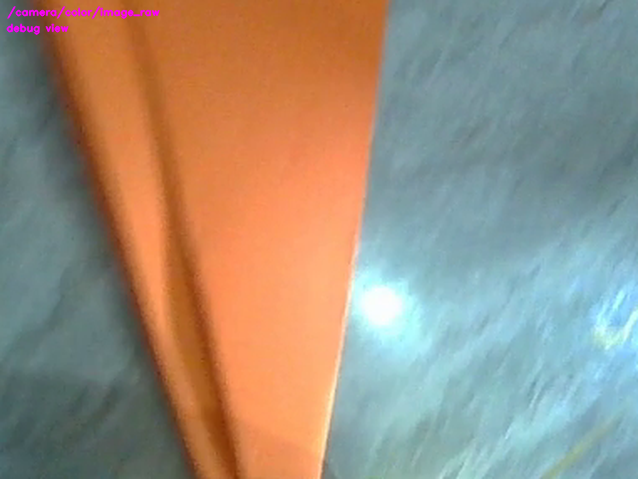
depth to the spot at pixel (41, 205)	7cm
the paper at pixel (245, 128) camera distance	7cm
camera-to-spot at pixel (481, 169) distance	10cm
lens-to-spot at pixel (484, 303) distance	10cm
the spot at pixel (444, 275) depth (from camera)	10cm
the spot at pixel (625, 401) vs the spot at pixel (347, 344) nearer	the spot at pixel (347, 344)
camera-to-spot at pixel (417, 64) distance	9cm
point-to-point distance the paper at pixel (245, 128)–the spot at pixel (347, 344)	3cm
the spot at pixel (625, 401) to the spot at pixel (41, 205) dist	11cm
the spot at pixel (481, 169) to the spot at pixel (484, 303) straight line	2cm
